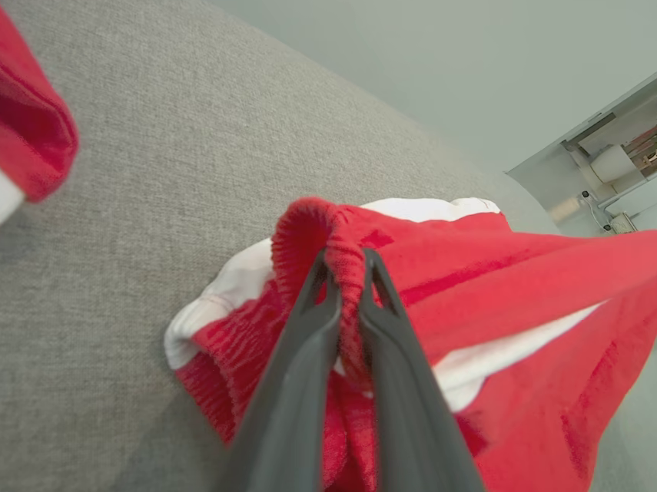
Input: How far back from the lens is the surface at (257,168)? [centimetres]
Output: Somewhere near 17.7 centimetres.
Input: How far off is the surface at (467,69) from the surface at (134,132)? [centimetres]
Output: About 68.8 centimetres, straight-line.
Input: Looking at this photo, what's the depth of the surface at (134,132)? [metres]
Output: That's 0.142 metres.
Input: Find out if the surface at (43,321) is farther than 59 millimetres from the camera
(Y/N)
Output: Y
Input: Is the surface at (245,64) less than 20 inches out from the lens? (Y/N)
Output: Y
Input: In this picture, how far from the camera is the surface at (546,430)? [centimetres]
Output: Somewhere near 19.0 centimetres.
